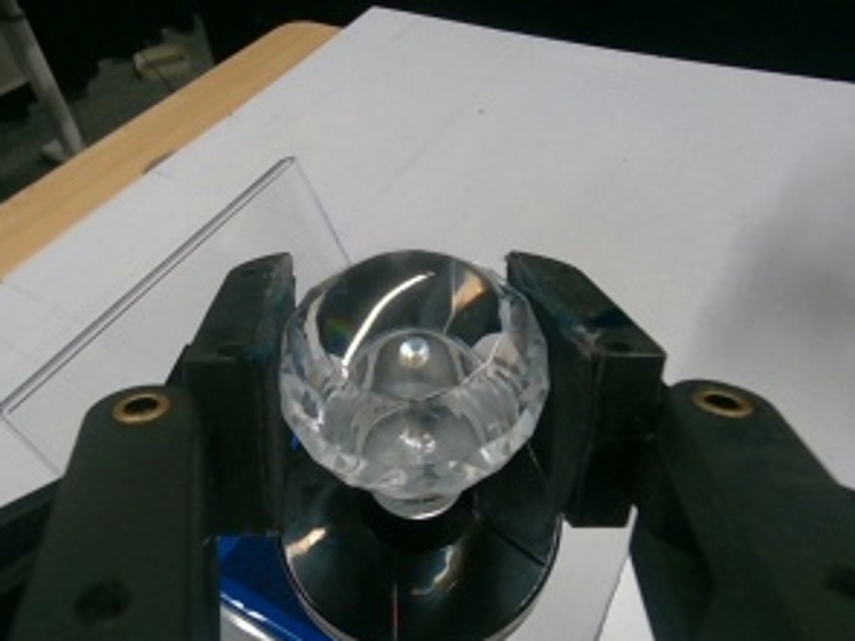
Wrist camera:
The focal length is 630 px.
width of the faceted crystal knob at column 413, row 369 in scene = 36mm
camera-to-faceted crystal knob at column 413, row 369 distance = 86mm
